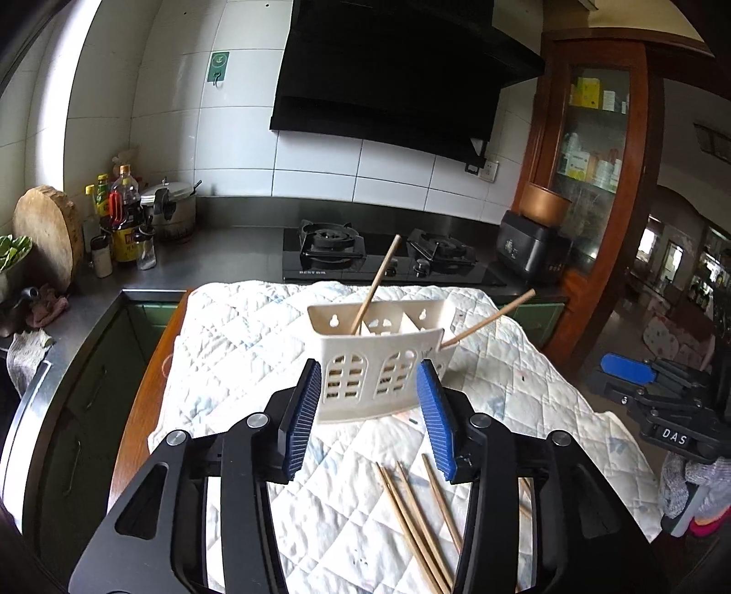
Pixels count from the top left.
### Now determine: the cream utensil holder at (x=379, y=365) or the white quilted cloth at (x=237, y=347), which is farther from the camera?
The white quilted cloth

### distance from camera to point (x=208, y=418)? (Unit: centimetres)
Approx. 29.6 centimetres

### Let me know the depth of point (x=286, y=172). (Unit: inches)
Approx. 38.9 inches

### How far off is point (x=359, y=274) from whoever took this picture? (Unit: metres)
Approx. 0.793 metres

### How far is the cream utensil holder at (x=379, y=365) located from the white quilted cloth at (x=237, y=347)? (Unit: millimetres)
Approx. 258 millimetres

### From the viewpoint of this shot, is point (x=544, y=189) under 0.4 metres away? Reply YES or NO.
NO

